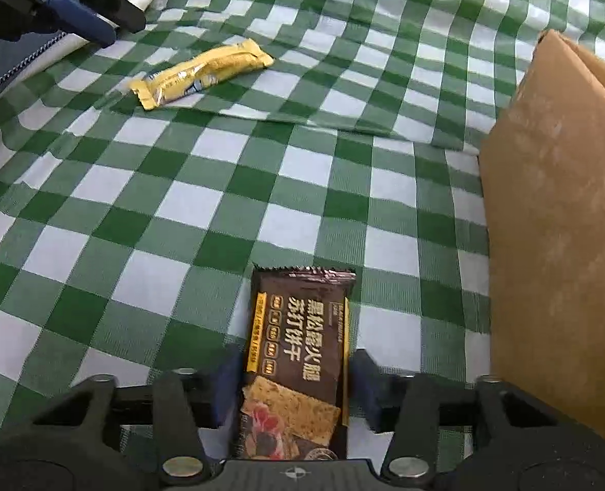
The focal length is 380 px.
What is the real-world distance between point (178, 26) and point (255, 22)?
3.56 inches

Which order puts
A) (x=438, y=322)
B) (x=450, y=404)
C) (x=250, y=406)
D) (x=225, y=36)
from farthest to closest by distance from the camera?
(x=225, y=36), (x=438, y=322), (x=250, y=406), (x=450, y=404)

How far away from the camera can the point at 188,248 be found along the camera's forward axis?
0.18 m

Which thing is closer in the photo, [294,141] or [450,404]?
[450,404]

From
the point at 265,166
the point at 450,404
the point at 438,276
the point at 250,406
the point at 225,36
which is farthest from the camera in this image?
the point at 225,36

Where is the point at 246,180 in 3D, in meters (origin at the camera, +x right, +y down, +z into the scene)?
(-0.033, -0.038, 0.224)

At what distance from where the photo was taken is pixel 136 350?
0.474ft

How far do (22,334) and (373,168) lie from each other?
9.03 inches

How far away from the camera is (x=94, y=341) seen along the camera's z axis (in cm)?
14.2

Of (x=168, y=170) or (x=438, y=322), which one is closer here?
(x=438, y=322)

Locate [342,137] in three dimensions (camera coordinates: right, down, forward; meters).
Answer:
(0.029, -0.079, 0.272)

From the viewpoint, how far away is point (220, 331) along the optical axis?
6.22 inches

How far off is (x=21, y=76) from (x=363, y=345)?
336 mm

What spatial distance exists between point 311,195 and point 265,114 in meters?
0.09

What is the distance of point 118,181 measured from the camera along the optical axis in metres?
0.20

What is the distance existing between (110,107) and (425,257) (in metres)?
0.24

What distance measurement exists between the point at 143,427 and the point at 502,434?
4.36 inches

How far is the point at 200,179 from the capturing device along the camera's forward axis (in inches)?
8.57

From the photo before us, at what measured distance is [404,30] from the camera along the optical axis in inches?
16.34

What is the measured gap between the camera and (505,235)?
204mm

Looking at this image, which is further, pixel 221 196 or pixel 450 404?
pixel 221 196

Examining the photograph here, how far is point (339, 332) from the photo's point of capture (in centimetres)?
13.5

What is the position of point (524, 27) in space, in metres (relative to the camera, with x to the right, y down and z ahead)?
(0.290, -0.290, 0.379)
